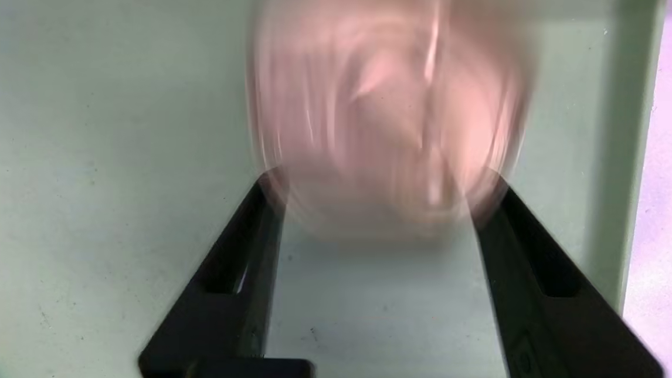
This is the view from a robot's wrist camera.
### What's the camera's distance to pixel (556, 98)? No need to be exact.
13 cm.

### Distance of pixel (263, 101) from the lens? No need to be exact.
14 cm.

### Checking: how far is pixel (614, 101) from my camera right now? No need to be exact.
13 cm.

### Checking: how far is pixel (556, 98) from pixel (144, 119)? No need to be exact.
15 cm.

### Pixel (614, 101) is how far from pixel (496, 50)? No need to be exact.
5 cm.

